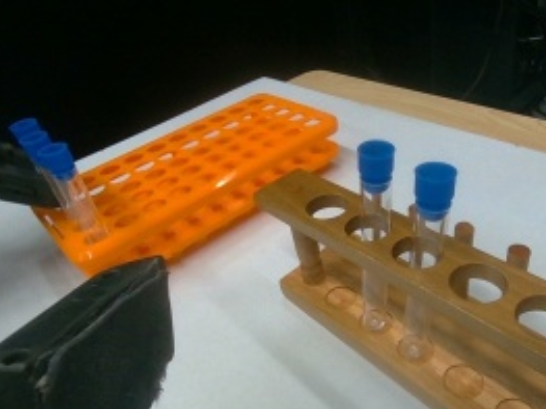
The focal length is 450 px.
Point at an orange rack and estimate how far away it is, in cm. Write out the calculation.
Position in the image: (173, 192)
Endpoints: (60, 247), (335, 118)
Size in the image = sqrt((335 - 60)**2 + (247 - 118)**2) = 304 px
True size ~ 24.0 cm
Distance = focal length * true size / size in the image = 450 * 24.0 / 304 = 35.5 cm
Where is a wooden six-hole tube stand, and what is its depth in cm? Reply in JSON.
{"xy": [522, 387], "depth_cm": 21.9}
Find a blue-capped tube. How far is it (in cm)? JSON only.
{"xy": [434, 173], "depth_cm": 17.2}
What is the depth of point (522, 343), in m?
0.16
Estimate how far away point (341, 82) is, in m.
0.65
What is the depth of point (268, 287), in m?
0.32
